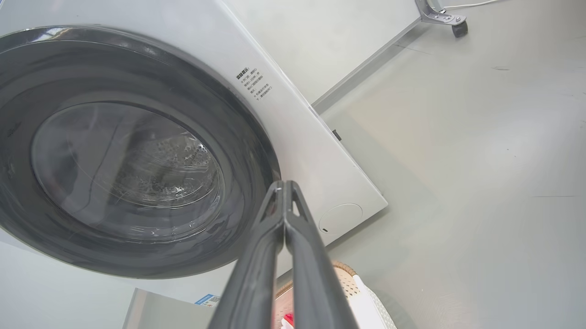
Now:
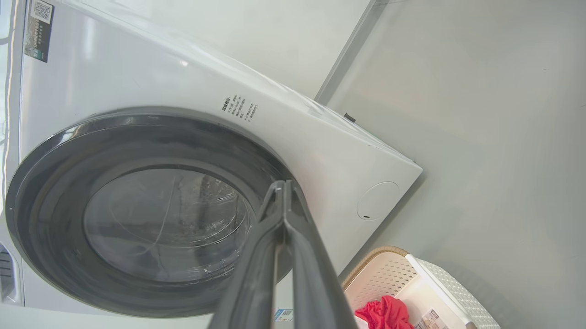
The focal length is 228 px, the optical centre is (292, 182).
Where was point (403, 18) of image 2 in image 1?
[412, 67]
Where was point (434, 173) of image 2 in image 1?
[395, 210]
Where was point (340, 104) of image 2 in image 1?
[332, 120]
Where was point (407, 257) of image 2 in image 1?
[355, 277]
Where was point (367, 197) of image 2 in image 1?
[333, 212]
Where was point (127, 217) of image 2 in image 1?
[83, 148]
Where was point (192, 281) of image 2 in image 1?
[130, 240]
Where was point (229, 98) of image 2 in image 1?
[247, 69]
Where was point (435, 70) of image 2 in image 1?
[424, 123]
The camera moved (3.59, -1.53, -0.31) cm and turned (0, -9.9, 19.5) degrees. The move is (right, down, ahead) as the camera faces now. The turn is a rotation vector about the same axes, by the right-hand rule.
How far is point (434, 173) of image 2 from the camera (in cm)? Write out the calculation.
Same point in image 1: (395, 210)
Lens distortion: small
Without the rotation = (395, 210) rotated by (0, 9.9, -19.5) degrees = (450, 166)
Shift in x = 450 - 434 = 16 px
Pixels from centre = 450 - 292 = 158 px
Depth = (focal length · move right - pixels from centre · move ahead) / shift = (228 · 3.59 - 158 · (-0.31)) / 16 = (818.52 - (-48.98)) / 16 = 867.5 / 16 = 54.2 cm
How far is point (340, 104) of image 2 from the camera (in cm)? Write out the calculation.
Same point in image 1: (332, 120)
Lens distortion: small
Without the rotation = (332, 120) rotated by (0, 9.9, -19.5) degrees = (349, 101)
Shift in x = 349 - 340 = 9 px, too small to triangulate
Estimated depth ≈ 103.5 cm
